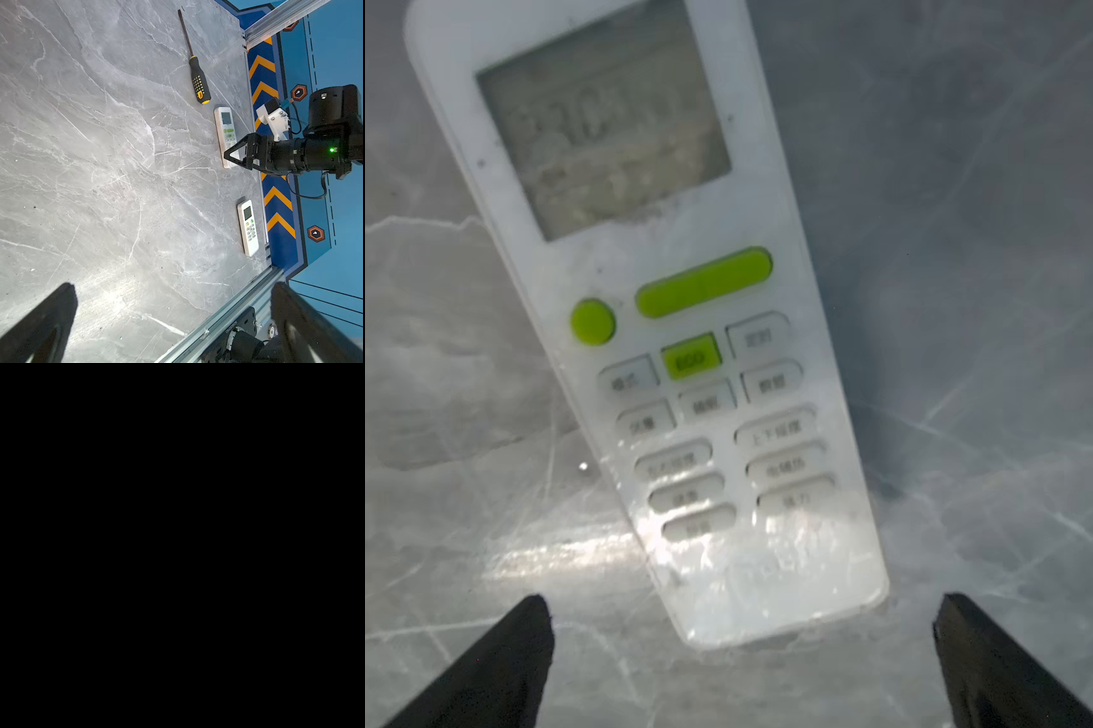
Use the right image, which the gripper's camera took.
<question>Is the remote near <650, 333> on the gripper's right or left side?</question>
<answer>left</answer>
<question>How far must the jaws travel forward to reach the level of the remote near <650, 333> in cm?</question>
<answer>2 cm</answer>
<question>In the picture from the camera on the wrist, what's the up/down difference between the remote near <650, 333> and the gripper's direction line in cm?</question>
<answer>5 cm up</answer>
